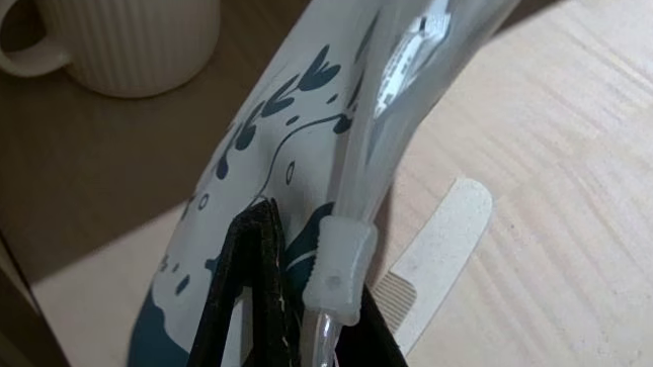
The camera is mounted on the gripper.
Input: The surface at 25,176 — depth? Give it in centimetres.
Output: 31 cm.
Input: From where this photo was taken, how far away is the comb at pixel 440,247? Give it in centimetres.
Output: 31 cm.
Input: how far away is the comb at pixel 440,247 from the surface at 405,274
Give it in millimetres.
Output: 22 mm.
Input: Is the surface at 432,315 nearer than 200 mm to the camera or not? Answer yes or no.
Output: No.
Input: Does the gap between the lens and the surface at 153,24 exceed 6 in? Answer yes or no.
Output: Yes.
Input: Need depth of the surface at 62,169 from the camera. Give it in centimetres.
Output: 31 cm.
